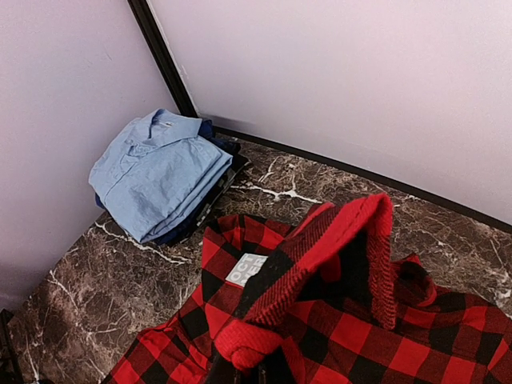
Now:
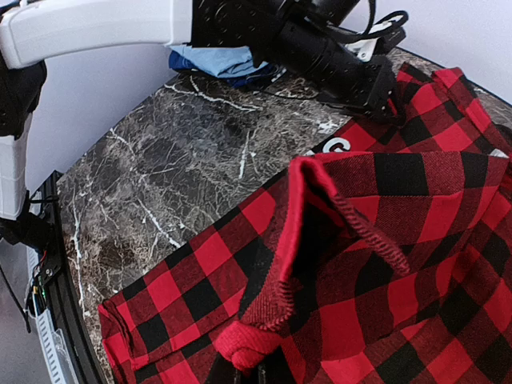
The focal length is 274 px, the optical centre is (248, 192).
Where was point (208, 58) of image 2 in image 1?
[128, 219]
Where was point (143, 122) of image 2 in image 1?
[80, 269]
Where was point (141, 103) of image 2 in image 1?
[75, 244]
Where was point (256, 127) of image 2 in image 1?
[187, 285]
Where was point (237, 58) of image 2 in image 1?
[156, 217]
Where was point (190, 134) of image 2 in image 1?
[125, 290]
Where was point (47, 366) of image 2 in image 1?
out of view
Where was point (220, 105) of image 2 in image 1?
[150, 255]
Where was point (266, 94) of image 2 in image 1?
[193, 242]
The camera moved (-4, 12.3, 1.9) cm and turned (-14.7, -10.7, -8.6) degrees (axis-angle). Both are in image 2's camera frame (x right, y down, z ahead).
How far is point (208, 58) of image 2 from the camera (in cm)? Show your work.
Same point in image 1: (128, 219)
Lens distortion: too large to triangulate
Estimated depth ≈ 38.4 cm
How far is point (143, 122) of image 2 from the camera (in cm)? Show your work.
Same point in image 1: (80, 269)
Lens distortion: too large to triangulate
Estimated depth ≈ 52.7 cm
